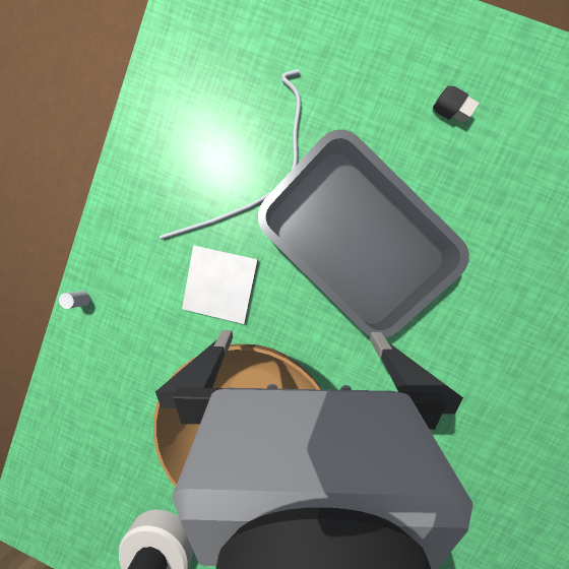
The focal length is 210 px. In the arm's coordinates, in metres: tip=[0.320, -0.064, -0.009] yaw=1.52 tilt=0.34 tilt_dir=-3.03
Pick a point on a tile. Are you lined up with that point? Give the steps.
Tile: pixel (219, 283)
Spot straight below the gripper: (300, 313)
Gap right in the image ≈ -0.093 m
Gap up in the image ≈ 0.032 m
Image right, in the arm's axes = (cos(yaw), sin(yaw)) = (cos(1.52), sin(1.52)) = (0.051, 0.999)
Image up, in the arm's axes = (-sin(yaw), cos(yaw)) = (-0.999, 0.051)
Move = gap right · image right + gap up · image up = -0.093 · (0.051, 0.999) + 0.032 · (-0.999, 0.051) = (-0.037, -0.091) m
New position = tip + move = (0.320, -0.064) + (-0.037, -0.091) = (0.283, -0.155) m
Length of the move = √((-0.037)² + (-0.091)²) = 0.098 m
Lined up (within 0.02 m)? 0.098 ≥ 0.02, so no
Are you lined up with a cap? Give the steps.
Cap: pixel (74, 300)
Spot straight below the gripper: (300, 313)
Gap right in the image ≈ -0.259 m
Gap up in the image ≈ 0.013 m
Image right, in the arm's axes = (cos(yaw), sin(yaw)) = (cos(1.52), sin(1.52)) = (0.051, 0.999)
Image up, in the arm's axes = (-sin(yaw), cos(yaw)) = (-0.999, 0.051)
Move = gap right · image right + gap up · image up = -0.259 · (0.051, 0.999) + 0.013 · (-0.999, 0.051) = (-0.026, -0.258) m
New position = tip + move = (0.320, -0.064) + (-0.026, -0.258) = (0.294, -0.322) m
Length of the move = √((-0.026)² + (-0.258)²) = 0.259 m
Lined up (within 0.02 m)? 0.259 ≥ 0.02, so no
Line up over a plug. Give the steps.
Plug: pixel (455, 104)
Spot straight below the gripper: (300, 313)
Gap right in the image ≈ 0.142 m
Gap up in the image ≈ 0.205 m
Image right, in the arm's axes = (cos(yaw), sin(yaw)) = (cos(1.52), sin(1.52)) = (0.051, 0.999)
Image up, in the arm's axes = (-sin(yaw), cos(yaw)) = (-0.999, 0.051)
Move = gap right · image right + gap up · image up = 0.142 · (0.051, 0.999) + 0.205 · (-0.999, 0.051) = (-0.198, 0.152) m
New position = tip + move = (0.320, -0.064) + (-0.198, 0.152) = (0.122, 0.088) m
Length of the move = √((-0.198)² + 0.152²) = 0.250 m
Lined up to begin with (within 0.02 m)? 0.250 ≥ 0.02, so no
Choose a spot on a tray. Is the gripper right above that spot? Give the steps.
Tray: pixel (362, 235)
Spot straight below the gripper: (300, 313)
Gap right in the image ≈ 0.064 m
Gap up in the image ≈ 0.086 m
Image right, in the arm's axes = (cos(yaw), sin(yaw)) = (cos(1.52), sin(1.52)) = (0.051, 0.999)
Image up, in the arm's axes = (-sin(yaw), cos(yaw)) = (-0.999, 0.051)
Move = gap right · image right + gap up · image up = 0.064 · (0.051, 0.999) + 0.086 · (-0.999, 0.051) = (-0.083, 0.068) m
New position = tip + move = (0.320, -0.064) + (-0.083, 0.068) = (0.237, 0.004) m
Length of the move = √((-0.083)² + 0.068²) = 0.107 m
Lined up (within 0.02 m)? 0.107 ≥ 0.02, so no
